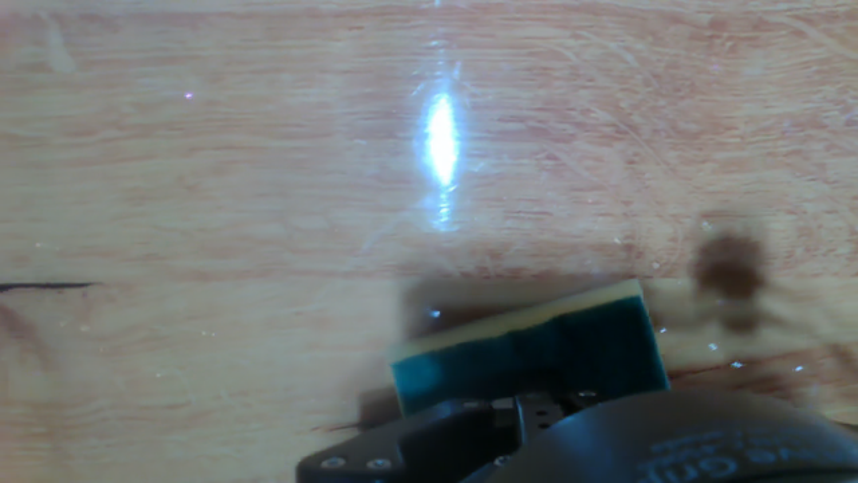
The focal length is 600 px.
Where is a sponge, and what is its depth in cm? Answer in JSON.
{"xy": [558, 348], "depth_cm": 20.6}
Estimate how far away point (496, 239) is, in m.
0.23
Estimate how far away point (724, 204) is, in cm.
23.1
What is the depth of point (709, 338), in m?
0.23
